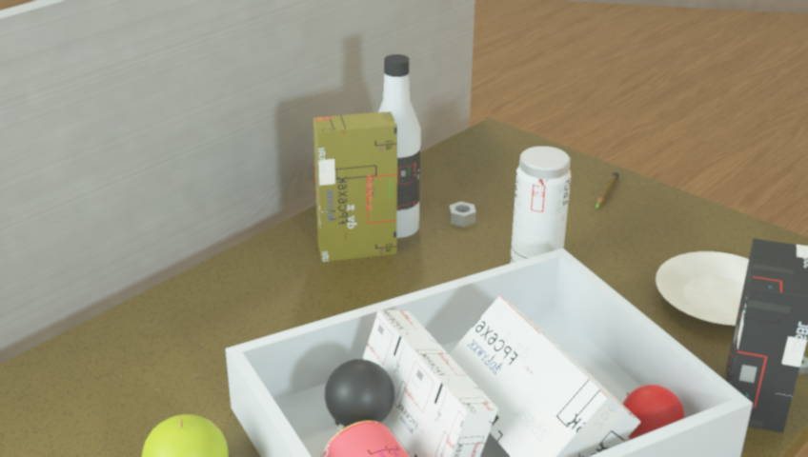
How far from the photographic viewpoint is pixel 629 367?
1140 mm

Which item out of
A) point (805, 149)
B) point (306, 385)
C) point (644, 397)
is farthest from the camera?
point (805, 149)

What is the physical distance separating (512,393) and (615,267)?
376 millimetres

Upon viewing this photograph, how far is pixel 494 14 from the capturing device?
13.003 ft

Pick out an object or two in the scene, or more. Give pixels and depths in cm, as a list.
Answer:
- ball (359, 392): 99.5 cm
- pencil (607, 188): 147.6 cm

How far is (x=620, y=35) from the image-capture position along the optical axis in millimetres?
3796

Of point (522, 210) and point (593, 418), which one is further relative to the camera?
point (522, 210)

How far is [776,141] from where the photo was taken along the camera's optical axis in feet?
10.17

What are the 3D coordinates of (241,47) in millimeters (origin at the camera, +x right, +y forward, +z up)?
(-197, 1316, 220)

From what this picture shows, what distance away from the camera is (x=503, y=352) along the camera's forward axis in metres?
1.03

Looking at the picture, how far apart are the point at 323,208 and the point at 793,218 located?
1.80 meters

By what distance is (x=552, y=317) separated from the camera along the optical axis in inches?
48.51

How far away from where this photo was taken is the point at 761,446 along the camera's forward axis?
1058 millimetres

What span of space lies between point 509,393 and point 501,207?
0.48 m

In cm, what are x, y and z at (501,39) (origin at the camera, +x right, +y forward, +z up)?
(33.8, 375.5, 65.4)

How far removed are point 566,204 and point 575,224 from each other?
162mm

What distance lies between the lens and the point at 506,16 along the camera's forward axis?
394.7 centimetres

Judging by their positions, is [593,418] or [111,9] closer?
[593,418]
